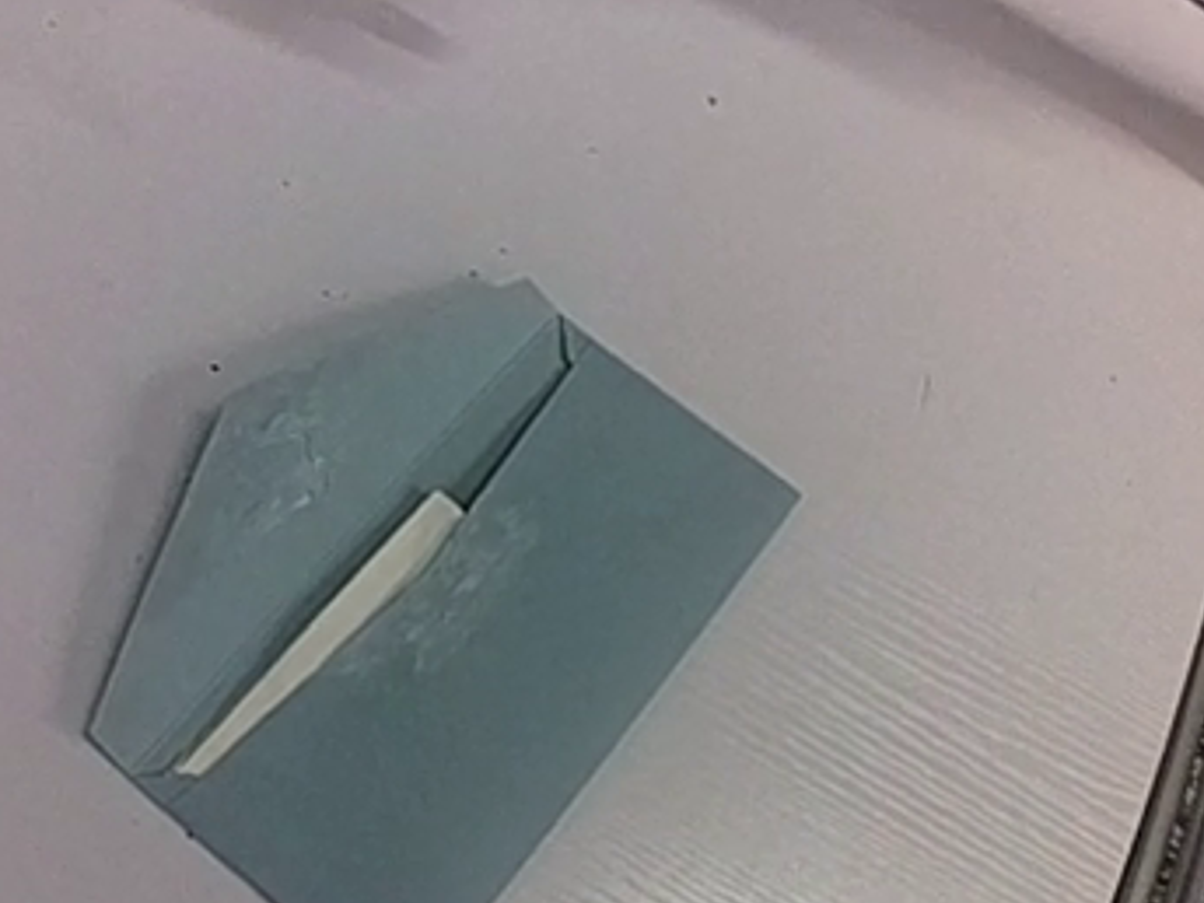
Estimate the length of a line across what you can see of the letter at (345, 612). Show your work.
Actual size ≈ 12.6 cm
Edges: (182, 776), (456, 502)
Size in the image = √((456 - 182)² + (776 - 502)²) = 387 px
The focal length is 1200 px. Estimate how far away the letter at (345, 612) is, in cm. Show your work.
Depth = focal length × actual size / size in the image = 1200 × 12.6 / 387 = 39.1 cm
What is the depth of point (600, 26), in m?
0.497
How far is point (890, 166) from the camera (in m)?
0.495
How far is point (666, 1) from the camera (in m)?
0.511
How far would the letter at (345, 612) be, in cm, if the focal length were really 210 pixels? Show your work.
Depth = focal length × actual size / size in the image = 210 × 12.6 / 387 = 6.8 cm
